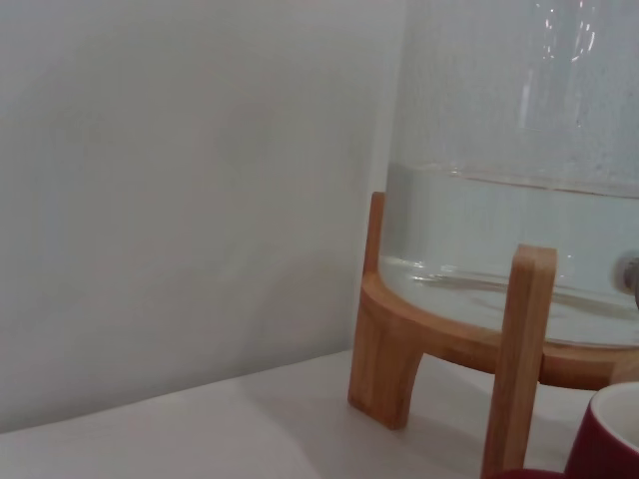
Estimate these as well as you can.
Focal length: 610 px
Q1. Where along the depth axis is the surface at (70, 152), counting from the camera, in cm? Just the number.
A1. 33.4

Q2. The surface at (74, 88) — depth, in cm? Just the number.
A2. 32.5

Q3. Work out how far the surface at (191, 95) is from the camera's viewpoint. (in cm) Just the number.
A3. 36.6

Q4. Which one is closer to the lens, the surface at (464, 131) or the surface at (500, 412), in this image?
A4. surface at (500, 412)

